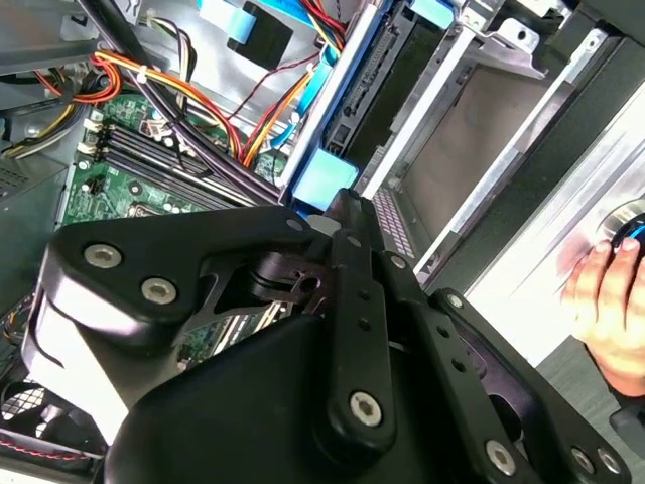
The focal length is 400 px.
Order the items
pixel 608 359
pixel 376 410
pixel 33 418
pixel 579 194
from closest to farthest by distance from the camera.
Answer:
pixel 376 410 → pixel 33 418 → pixel 579 194 → pixel 608 359

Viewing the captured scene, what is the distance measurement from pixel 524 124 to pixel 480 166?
0.202ft

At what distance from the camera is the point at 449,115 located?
30.3cm

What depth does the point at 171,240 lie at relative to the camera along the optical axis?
0.086 m

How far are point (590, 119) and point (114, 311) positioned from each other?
0.582 ft

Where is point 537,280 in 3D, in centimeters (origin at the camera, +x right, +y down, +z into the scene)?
(22.2, 4.2, 40.7)

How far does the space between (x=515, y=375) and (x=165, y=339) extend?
0.272ft

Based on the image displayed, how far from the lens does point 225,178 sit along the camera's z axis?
0.880 ft

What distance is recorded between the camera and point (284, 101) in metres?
0.252

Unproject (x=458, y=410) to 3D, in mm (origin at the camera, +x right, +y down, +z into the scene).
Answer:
(24, 31, 71)

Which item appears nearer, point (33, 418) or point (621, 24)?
point (621, 24)

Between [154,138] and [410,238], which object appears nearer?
[410,238]

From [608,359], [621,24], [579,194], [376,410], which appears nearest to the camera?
[376,410]

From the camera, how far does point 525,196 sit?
6.76 inches

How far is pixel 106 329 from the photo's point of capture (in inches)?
2.73

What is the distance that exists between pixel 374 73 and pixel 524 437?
0.141m

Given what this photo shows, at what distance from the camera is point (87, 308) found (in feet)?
0.225

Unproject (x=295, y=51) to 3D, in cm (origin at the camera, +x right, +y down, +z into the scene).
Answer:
(-2.0, -14.3, 30.1)

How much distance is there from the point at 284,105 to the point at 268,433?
223 millimetres

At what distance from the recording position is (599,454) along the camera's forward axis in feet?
0.274

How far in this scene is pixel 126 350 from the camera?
0.233 feet

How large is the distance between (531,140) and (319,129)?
0.298ft

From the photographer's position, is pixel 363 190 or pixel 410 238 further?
pixel 410 238
